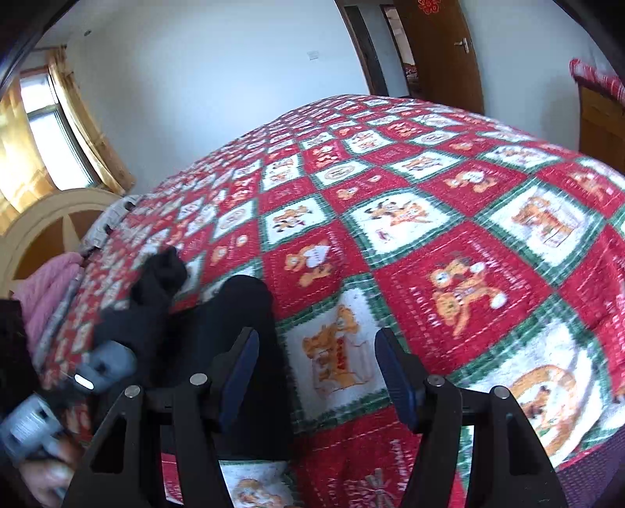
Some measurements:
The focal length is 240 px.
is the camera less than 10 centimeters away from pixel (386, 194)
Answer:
No.
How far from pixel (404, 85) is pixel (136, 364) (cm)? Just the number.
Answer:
457.6
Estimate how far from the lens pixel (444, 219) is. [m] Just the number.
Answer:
0.177
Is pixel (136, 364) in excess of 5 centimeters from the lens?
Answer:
Yes.
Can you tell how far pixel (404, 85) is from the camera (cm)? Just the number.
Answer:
297.3
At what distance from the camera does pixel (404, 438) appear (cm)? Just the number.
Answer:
9.1
